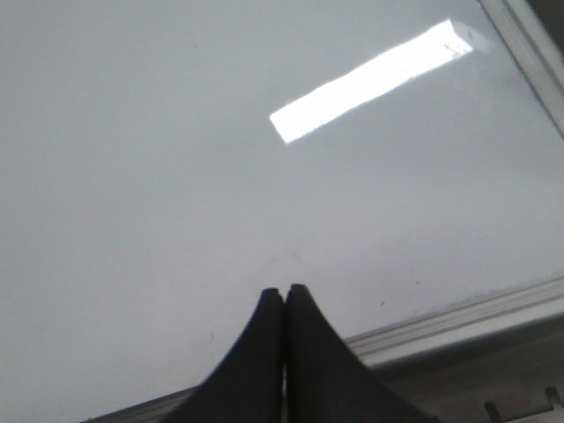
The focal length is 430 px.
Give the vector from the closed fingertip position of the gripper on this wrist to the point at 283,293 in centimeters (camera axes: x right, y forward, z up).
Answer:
(-0.2, 13.3, -2.1)

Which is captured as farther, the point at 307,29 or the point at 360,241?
the point at 307,29

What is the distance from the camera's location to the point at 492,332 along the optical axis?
21.3cm

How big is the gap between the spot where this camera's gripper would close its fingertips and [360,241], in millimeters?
138

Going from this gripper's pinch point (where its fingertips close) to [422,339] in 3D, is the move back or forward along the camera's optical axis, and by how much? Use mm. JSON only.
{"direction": "forward", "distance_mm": 108}

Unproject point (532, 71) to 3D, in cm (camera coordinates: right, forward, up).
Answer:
(13.0, 22.8, 6.8)

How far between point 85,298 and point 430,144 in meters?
0.257

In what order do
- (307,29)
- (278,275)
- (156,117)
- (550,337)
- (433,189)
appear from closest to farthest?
1. (550,337)
2. (433,189)
3. (278,275)
4. (307,29)
5. (156,117)

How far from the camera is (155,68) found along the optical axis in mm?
331

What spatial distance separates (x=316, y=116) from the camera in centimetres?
27.4

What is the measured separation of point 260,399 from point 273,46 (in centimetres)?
26.9

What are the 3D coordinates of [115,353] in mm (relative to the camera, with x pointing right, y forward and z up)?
(-115, 296, -103)

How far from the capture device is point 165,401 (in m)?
0.276

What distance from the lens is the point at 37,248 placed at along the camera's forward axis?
34.0cm

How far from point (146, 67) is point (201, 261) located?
15.9 centimetres

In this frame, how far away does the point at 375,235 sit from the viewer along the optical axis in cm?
24.5

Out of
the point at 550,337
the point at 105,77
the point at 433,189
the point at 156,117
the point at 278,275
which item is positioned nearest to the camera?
the point at 550,337

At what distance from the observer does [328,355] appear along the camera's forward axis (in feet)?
0.262

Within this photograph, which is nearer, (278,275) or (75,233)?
(278,275)

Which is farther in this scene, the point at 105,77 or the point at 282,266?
the point at 105,77

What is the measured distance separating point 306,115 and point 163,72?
124 mm

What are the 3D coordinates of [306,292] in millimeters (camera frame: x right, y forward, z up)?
(5, 110, -23)

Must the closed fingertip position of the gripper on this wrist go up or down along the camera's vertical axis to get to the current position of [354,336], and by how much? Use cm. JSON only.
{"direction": "down", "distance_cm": 4.3}

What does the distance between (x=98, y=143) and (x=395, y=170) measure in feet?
0.751

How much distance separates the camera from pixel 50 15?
1.267 feet

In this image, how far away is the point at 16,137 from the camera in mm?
374

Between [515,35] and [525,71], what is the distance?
0.022 meters
